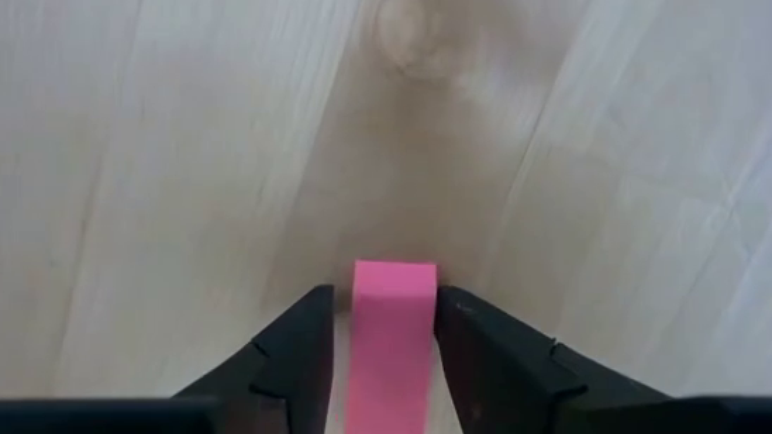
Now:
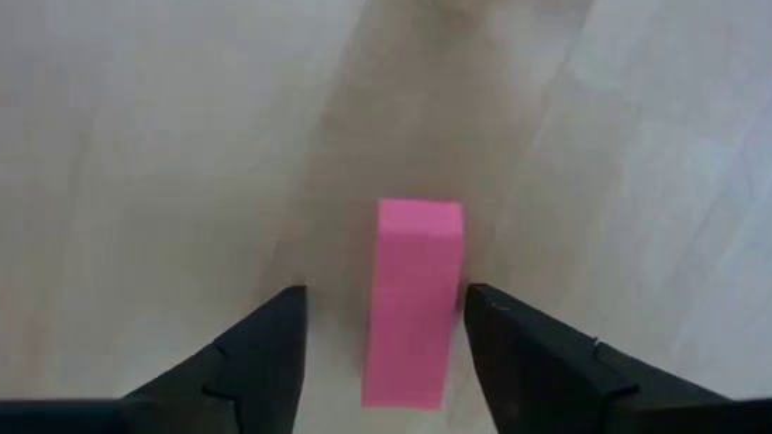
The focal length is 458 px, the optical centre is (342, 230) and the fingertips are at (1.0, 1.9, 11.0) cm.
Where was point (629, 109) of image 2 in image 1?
[606, 168]
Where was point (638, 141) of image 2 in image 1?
[619, 201]
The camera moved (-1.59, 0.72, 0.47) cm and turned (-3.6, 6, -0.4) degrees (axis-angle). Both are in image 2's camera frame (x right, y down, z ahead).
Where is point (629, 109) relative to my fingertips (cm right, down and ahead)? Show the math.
Match in image 1: (606, 168)
Lens distortion: small
Corrected for the turn = (606, 168) rotated by (3.6, -6, 0.4) degrees = (548, 144)
Parallax in x = 548 − 629 = -81 px
Pixels from centre = 548 − 342 = 206 px
Depth = (focal length × move right − pixels from centre × move ahead) ÷ parallax = (458 × (-1.59) − 206 × 0.47) ÷ (-81) = (-728.22 − 96.82) ÷ (-81) = -825.04 ÷ (-81) = 10.2 cm
Right of the camera = (x − centre x) × depth ÷ focal length = (629 − 342) × 10.2 ÷ 458 = 6.4 cm
Down from the camera = (y − centre y) × depth ÷ focal length = (109 − 230) × 10.2 ÷ 458 = -2.7 cm
From the fingertips = (right, down, depth) − fingertips = (6.4, -2.7, 10.2) − (1.0, 1.9, 11.0) = (5.4, -4.6, -0.8) cm
Would closing now pinch that exact spot? no
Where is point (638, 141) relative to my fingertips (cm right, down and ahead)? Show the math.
Match in image 1: (619, 201)
Lens distortion: small
Corrected for the turn = (619, 201) rotated by (3.6, -6, 0.4) degrees = (559, 176)
Parallax in x = 559 − 638 = -79 px
Pixels from centre = 559 − 342 = 217 px
Depth = (focal length × move right − pixels from centre × move ahead) ÷ parallax = (458 × (-1.59) − 217 × 0.47) ÷ (-79) = (-728.22 − 101.99) ÷ (-79) = -830.21 ÷ (-79) = 10.5 cm
Right of the camera = (x − centre x) × depth ÷ focal length = (638 − 342) × 10.5 ÷ 458 = 6.8 cm
Down from the camera = (y − centre y) × depth ÷ focal length = (141 − 230) × 10.5 ÷ 458 = -2.0 cm
From the fingertips = (right, down, depth) − fingertips = (6.8, -2.0, 10.5) − (1.0, 1.9, 11.0) = (5.8, -3.9, -0.5) cm
Would closing now pinch that exact spot? no
